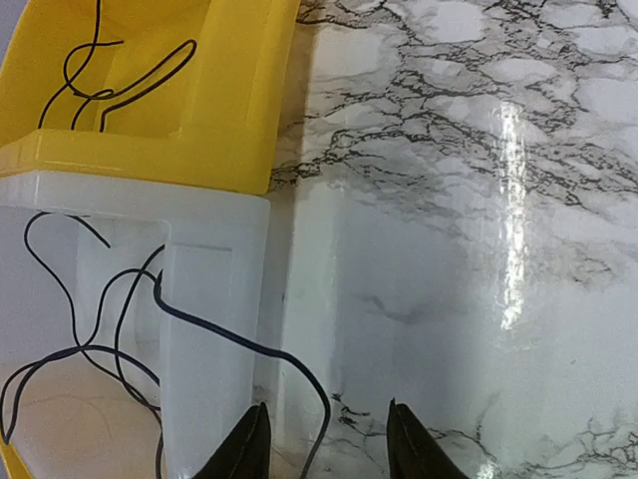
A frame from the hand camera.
Roughly how far is point (581, 354) from point (316, 173) in the actual scene? Reply in plain English.
=> Approximately 111 mm.
Is distance camera to point (316, 173) smaller than 70 mm?
=> No
Point (494, 128) from point (370, 16), distance? Reply in plain English.
=> 67 mm
